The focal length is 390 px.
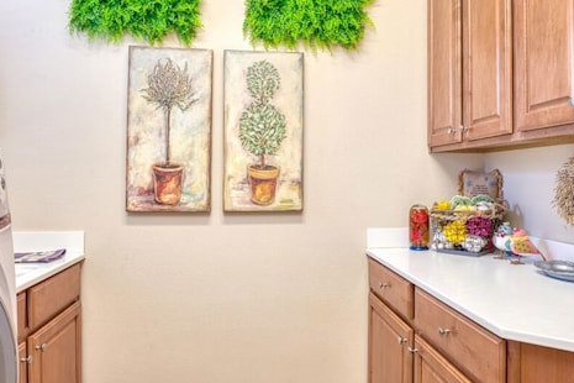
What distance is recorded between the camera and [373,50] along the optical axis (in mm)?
2086

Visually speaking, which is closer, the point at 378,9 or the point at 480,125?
the point at 480,125

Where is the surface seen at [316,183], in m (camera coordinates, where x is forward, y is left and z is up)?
(2.10, -0.16, 0.05)

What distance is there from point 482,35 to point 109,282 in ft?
6.88

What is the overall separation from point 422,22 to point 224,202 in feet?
4.82

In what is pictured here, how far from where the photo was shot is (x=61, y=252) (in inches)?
75.8

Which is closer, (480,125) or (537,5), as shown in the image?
(537,5)

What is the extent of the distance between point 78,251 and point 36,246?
20 cm

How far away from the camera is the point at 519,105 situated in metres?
1.36

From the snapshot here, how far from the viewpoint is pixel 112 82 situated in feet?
6.62

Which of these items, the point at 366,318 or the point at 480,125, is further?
the point at 366,318

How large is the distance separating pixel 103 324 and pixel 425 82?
212 centimetres

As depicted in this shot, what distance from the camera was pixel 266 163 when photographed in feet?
6.70

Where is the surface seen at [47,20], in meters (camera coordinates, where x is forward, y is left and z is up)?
(1.99, 1.19, 0.86)

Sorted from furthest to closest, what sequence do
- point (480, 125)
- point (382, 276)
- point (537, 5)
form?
point (382, 276) > point (480, 125) > point (537, 5)

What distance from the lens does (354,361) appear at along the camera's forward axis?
2135mm

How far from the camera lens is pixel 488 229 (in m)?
1.81

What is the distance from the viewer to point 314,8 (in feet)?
6.50

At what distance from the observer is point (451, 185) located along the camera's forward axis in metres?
2.14

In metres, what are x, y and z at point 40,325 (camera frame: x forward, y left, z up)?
(1.62, 0.96, -0.52)

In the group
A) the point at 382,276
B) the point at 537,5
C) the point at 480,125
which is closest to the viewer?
the point at 537,5

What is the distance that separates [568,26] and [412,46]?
1.03 metres

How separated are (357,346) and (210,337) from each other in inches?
30.8
